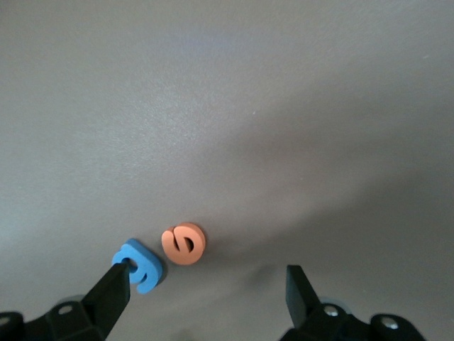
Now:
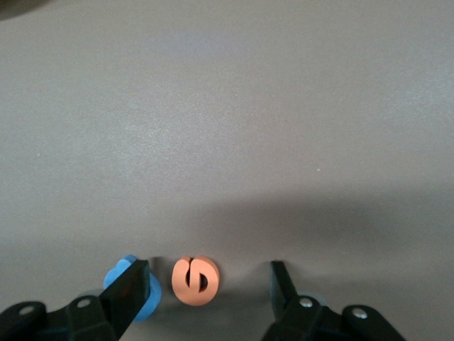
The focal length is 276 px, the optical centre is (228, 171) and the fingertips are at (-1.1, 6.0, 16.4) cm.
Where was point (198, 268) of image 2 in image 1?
[182, 233]
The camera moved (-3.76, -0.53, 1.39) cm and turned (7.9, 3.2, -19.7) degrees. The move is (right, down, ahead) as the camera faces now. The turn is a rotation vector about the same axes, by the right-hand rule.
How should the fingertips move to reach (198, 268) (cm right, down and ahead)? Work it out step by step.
Same point in image 1: (182, 233)
Lens distortion: small
Corrected for the turn = (182, 233) rotated by (-7.9, -3.2, 19.7) degrees = (138, 252)
Disparity in x = 138 - 198 = -60 px
Pixels from centre = 138 - 228 = -90 px
Depth = (focal length * move right - pixels from centre * move ahead) / disparity = (276 * (-3.76) - (-90) * 1.39) / (-60) = (-1037.76 - (-125.1)) / (-60) = -912.66 / (-60) = 15.2 cm
Right of the camera = (x - centre x) * depth / focal length = (198 - 228) * 15.2 / 276 = -1.7 cm
Down from the camera = (y - centre y) * depth / focal length = (268 - 171) * 15.2 / 276 = 5.3 cm
Offset = (right, down, depth) - fingertips = (-1.7, 5.3, 15.2) - (-1.1, 6.0, 16.4) = (-0.6, -0.7, -1.2) cm
Would closing now pinch that exact spot? yes
